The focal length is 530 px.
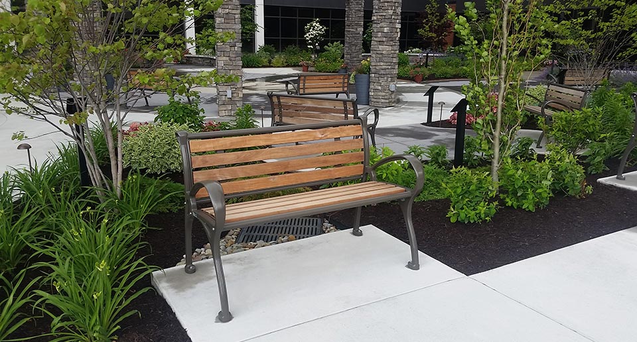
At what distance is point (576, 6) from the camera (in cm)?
1117

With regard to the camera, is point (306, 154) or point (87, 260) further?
point (306, 154)

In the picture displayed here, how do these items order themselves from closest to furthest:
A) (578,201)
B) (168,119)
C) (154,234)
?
(154,234), (578,201), (168,119)

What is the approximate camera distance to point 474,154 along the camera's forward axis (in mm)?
7117

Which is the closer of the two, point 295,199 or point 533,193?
point 295,199

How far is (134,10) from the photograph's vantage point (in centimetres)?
411

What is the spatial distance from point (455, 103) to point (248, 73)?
1250cm

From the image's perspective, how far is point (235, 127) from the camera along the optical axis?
7.12m

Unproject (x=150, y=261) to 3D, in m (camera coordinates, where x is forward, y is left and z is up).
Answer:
(4.07, 1.30, -0.70)

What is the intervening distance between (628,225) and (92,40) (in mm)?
5111

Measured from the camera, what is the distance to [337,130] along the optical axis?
4.38 metres

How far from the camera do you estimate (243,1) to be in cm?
3069

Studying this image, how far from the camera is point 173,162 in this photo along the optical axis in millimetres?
6203

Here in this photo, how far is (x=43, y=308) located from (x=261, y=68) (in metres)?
25.7

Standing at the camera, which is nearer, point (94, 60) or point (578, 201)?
point (94, 60)

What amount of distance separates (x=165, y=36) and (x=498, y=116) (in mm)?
3253

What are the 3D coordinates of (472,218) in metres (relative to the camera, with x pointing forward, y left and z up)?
(4.77, -1.40, -0.43)

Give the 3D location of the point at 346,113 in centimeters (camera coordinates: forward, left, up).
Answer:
(702, -38, 78)

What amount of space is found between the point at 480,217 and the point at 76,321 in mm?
3484

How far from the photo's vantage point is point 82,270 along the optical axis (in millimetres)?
3275

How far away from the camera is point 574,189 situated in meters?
5.55

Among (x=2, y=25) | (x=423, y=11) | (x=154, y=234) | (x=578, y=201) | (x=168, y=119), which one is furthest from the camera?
(x=423, y=11)

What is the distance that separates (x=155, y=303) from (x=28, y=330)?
734 mm
